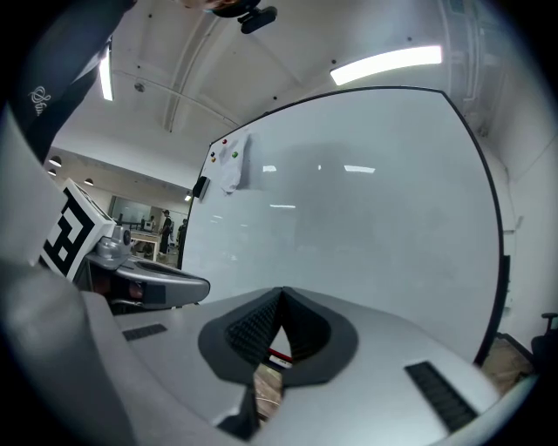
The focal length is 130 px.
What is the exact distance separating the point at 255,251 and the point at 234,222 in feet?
0.46

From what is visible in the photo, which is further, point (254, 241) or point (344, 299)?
point (254, 241)

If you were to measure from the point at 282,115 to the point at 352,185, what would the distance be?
425 mm

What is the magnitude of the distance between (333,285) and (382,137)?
1.283 ft

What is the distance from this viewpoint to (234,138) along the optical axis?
583 millimetres

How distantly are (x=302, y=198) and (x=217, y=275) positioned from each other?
404mm

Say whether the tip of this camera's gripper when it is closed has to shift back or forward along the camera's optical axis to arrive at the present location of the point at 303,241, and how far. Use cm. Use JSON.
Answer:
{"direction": "forward", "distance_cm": 20.8}

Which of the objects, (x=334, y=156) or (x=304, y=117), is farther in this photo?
(x=304, y=117)

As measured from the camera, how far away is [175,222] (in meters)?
3.53

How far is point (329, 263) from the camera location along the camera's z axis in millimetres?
274

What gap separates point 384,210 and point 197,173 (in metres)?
3.42

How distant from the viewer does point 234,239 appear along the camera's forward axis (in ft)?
1.42

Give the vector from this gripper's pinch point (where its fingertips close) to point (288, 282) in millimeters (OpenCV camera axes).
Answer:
(26, 95, 204)

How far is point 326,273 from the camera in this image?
0.27 m

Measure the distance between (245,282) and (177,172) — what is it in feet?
10.52

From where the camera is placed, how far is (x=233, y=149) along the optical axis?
560 mm

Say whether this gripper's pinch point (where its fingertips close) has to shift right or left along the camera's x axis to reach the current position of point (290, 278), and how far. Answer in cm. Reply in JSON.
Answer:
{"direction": "right", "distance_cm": 3.2}

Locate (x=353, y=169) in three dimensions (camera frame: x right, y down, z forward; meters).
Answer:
(0.178, -0.132, 0.286)

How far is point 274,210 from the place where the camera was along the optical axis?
0.38m

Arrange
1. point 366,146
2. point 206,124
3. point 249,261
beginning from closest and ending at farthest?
1. point 366,146
2. point 249,261
3. point 206,124

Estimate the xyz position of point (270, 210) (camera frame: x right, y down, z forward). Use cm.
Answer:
(-2.9, -3.8, 38.1)

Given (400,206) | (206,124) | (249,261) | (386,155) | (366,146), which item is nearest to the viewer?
(400,206)

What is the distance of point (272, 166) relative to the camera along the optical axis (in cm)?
41.5

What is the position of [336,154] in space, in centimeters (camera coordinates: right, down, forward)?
(15.0, -18.4, 31.3)

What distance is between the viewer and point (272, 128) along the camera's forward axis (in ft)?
1.51

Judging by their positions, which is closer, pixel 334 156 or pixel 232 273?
pixel 334 156

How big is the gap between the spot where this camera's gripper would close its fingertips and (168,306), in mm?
105
